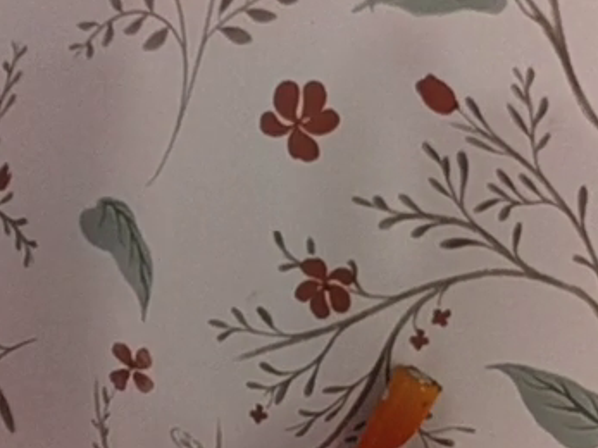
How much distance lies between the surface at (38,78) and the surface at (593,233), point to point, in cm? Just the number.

13.4

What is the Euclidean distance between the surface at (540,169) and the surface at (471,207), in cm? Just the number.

1.7

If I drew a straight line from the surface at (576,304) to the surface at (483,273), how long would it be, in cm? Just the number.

2.2

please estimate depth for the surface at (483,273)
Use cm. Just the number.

11.7

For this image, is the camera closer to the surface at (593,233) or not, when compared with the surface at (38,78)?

Yes

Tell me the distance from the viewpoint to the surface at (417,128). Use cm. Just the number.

11.9

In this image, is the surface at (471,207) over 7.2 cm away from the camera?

Yes

